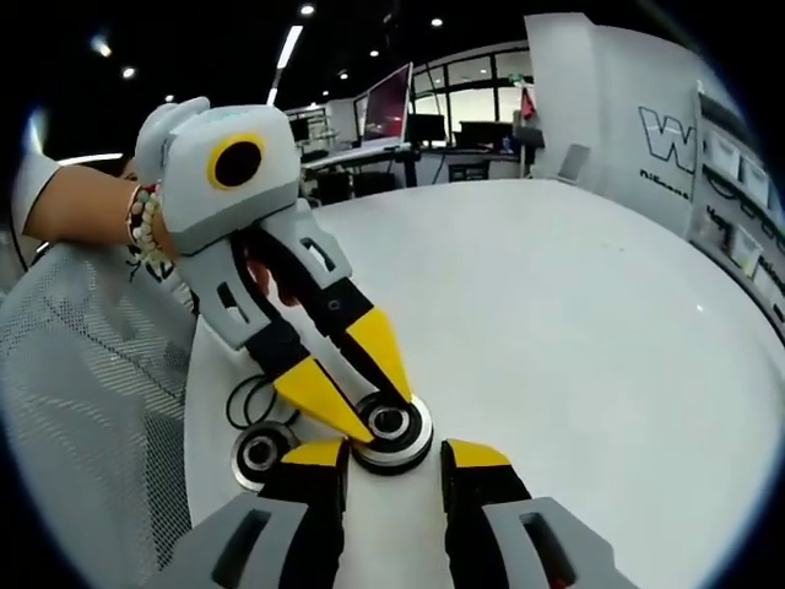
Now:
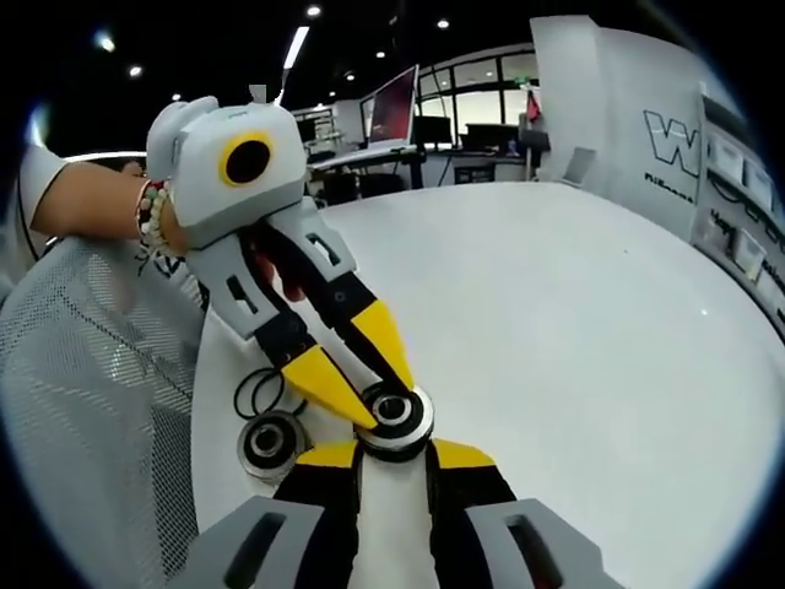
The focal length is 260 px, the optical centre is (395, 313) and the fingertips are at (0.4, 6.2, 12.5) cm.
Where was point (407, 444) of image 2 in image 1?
[405, 457]
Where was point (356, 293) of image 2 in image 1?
[351, 301]
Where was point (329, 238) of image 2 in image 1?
[324, 243]
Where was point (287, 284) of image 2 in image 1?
[282, 288]
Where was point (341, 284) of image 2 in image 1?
[336, 291]
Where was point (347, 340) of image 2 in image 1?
[343, 349]
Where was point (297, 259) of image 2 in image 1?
[291, 265]
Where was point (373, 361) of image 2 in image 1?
[369, 371]
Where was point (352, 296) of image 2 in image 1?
[347, 304]
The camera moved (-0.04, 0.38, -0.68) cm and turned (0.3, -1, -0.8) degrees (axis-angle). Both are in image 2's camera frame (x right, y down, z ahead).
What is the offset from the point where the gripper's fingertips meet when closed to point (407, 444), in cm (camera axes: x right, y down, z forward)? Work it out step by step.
In image 1: (405, 457)
Lens distortion: too large to triangulate
Estimated depth ≈ 11.1 cm
Right of the camera ≈ 0.6 cm
Down from the camera ≈ 6.1 cm
From the fingertips = (right, down, depth) - fingertips = (0.6, 6.1, 11.1) - (0.4, 6.2, 12.5) = (0.2, -0.1, -1.4) cm
Would closing now pinch that exact spot? yes
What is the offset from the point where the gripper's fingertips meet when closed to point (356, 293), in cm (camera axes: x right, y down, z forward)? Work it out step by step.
In image 1: (351, 301)
Lens distortion: small
With the camera's turn undone = (351, 301) rotated by (-0.3, 1, 0.8) degrees = (356, 302)
Disparity in y = 302 - 293 = 9 px, too small to triangulate
Estimated depth ≈ 13.3 cm
Right of the camera = (x - centre x) * depth / focal length = (356 - 395) * 13.3 / 260 = -2.0 cm
Down from the camera = (y - centre y) * depth / focal length = (293 - 313) * 13.3 / 260 = -1.0 cm
From the fingertips = (right, down, depth) - fingertips = (-2.0, -1.0, 13.3) - (0.4, 6.2, 12.5) = (-2.4, -7.2, 0.8) cm
Would closing now pinch that exact spot? no
